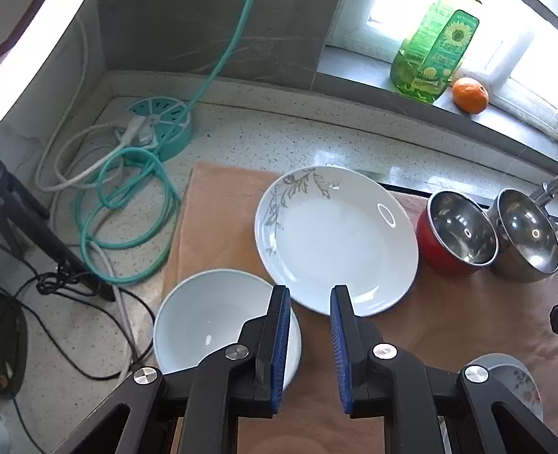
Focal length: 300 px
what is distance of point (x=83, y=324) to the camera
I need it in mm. approximately 269 millimeters
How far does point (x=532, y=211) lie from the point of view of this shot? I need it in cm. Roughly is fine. approximately 34 centimeters
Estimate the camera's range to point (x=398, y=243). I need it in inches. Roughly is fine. approximately 13 inches
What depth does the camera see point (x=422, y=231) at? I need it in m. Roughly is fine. approximately 0.32 meters
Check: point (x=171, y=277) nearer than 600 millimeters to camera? yes
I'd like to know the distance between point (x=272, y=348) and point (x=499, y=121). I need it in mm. approximately 668 millimeters
